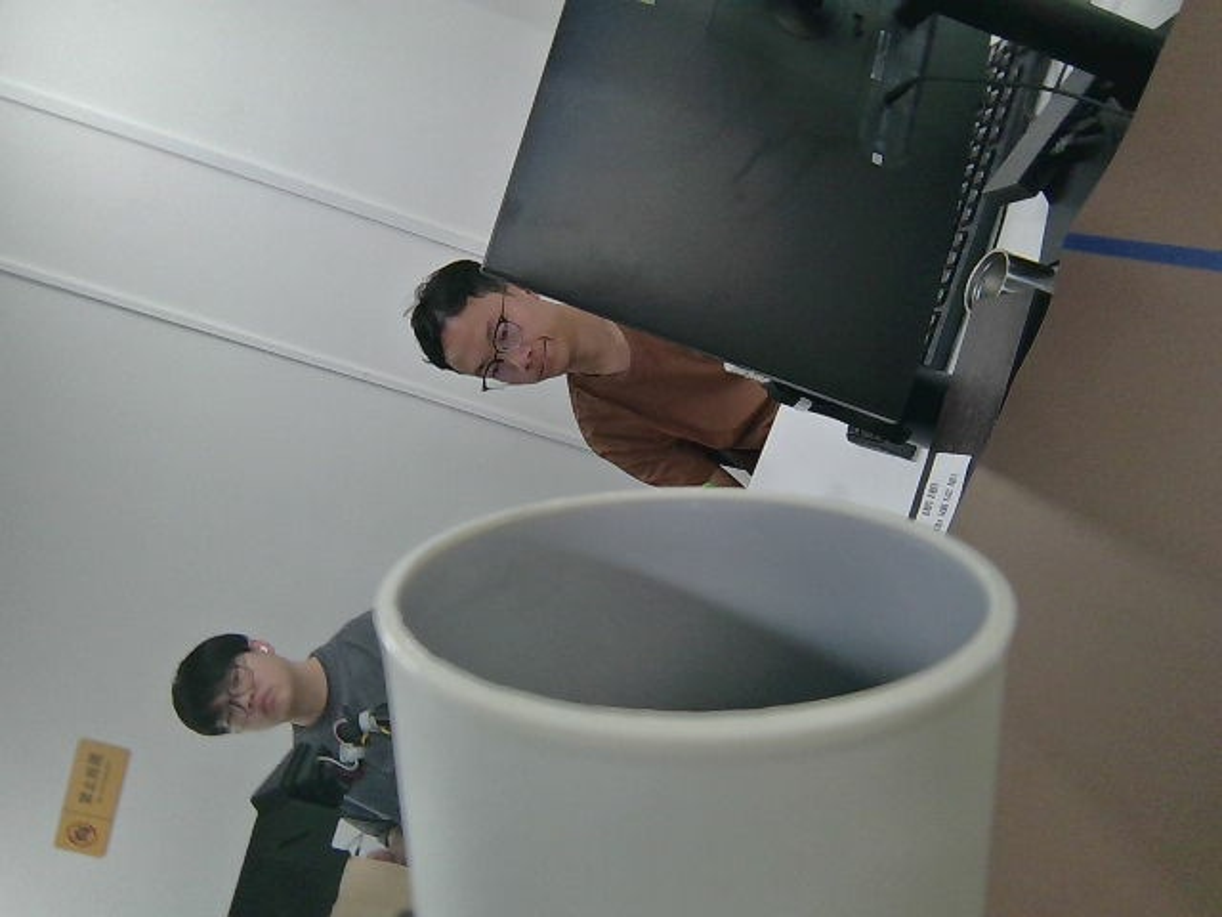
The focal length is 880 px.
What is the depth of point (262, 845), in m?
1.31
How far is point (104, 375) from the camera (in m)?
2.36
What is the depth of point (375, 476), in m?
2.51
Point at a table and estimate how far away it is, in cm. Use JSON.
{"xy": [1112, 440], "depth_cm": 47.3}
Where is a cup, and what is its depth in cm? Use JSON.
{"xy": [707, 767], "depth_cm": 8.5}
